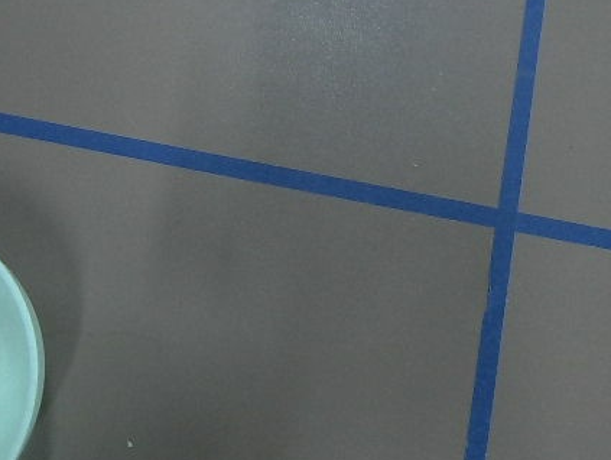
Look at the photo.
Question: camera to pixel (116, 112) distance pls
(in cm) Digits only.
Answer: 33.4

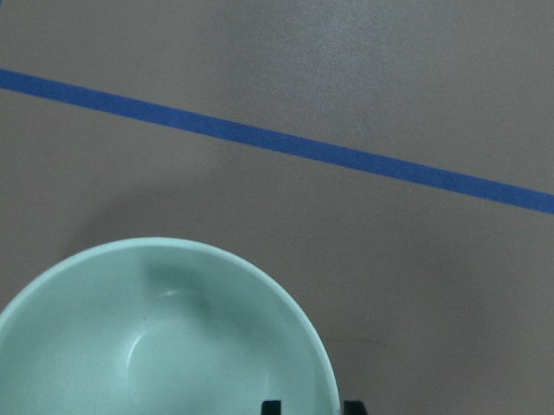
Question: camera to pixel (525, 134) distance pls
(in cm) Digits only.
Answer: 20.8

